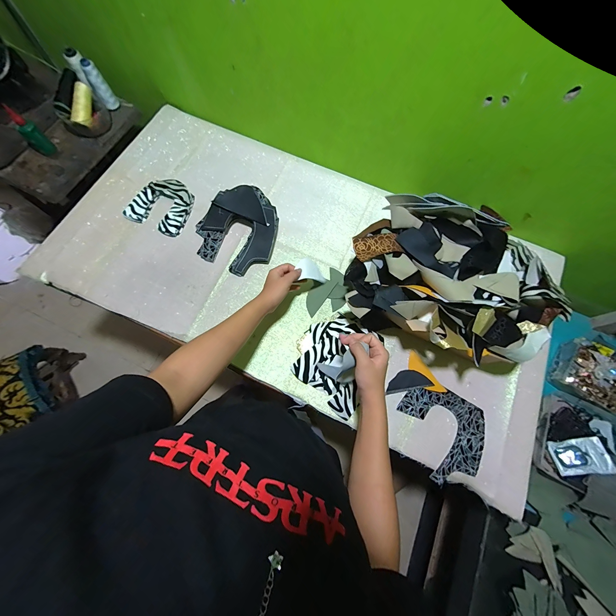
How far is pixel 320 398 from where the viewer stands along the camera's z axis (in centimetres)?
55.6

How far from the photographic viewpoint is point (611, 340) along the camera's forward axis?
0.726 m

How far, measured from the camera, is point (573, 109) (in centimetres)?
42.1

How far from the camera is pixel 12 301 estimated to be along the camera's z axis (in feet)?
4.345

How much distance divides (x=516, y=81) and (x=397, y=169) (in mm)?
261

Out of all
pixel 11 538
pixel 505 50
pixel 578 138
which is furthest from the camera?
pixel 578 138

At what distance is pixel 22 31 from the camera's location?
741mm

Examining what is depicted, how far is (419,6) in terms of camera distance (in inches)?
15.90

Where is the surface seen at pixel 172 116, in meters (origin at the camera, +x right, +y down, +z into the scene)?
(-0.413, -0.582, 0.789)

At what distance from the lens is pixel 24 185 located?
2.360ft

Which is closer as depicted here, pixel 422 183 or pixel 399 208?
pixel 399 208

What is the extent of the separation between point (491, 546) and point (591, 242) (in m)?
0.721

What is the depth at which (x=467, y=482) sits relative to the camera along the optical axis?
0.520m

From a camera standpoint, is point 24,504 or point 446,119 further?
point 446,119

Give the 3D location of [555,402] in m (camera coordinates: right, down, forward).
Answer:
(0.608, 0.234, 0.639)

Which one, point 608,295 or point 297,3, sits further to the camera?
point 608,295

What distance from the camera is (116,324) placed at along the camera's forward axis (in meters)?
1.335

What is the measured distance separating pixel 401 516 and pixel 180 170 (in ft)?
4.980

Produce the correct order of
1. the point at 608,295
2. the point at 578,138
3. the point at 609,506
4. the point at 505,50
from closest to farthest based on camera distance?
the point at 505,50 → the point at 578,138 → the point at 609,506 → the point at 608,295

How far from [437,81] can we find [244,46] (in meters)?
0.406

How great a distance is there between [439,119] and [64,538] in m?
0.741

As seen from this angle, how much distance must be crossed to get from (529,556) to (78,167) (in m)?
1.459

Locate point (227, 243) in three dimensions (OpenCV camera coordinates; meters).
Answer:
(-0.205, -0.164, 0.659)
